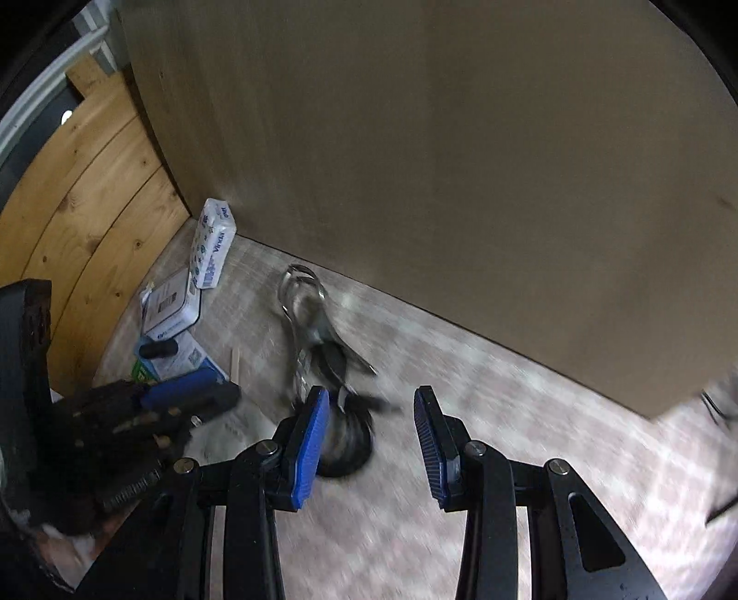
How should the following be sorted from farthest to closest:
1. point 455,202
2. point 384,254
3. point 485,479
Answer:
point 384,254
point 455,202
point 485,479

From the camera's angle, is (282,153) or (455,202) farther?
(282,153)

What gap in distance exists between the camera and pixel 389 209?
0.503ft

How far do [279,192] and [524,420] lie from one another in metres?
0.237

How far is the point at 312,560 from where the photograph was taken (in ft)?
0.450

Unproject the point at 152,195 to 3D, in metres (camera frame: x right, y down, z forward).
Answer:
(-0.290, -0.167, 0.272)

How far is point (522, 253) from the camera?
12.2cm

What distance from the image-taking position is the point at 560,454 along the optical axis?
13.5 centimetres

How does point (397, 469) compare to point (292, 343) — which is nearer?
point (397, 469)

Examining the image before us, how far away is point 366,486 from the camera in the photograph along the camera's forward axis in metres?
0.155

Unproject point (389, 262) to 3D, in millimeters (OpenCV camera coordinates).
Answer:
(13, -38, 186)

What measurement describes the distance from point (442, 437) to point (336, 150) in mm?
150

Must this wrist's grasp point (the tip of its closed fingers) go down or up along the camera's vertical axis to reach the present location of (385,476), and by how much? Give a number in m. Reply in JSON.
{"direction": "down", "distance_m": 0.059}

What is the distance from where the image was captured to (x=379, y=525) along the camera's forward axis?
0.467ft

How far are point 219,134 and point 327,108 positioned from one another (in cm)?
12.9

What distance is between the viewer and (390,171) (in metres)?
0.133

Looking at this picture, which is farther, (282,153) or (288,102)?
(282,153)

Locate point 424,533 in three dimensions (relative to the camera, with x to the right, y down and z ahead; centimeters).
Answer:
(3.3, 12.9, 13.5)

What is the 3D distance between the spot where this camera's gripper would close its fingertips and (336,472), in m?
0.072

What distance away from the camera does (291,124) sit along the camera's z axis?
5.47 inches

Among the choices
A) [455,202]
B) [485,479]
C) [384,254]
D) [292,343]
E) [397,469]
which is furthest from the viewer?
[292,343]

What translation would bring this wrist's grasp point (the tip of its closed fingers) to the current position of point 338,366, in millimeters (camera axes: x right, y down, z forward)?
(-21, -6, 52)

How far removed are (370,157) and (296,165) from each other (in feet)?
0.205

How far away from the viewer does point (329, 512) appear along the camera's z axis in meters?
0.152

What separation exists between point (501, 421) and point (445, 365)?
5.1 centimetres

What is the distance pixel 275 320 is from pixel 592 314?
0.219 m

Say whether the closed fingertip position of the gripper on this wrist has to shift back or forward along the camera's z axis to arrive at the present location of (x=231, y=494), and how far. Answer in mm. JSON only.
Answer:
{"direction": "back", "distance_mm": 74}
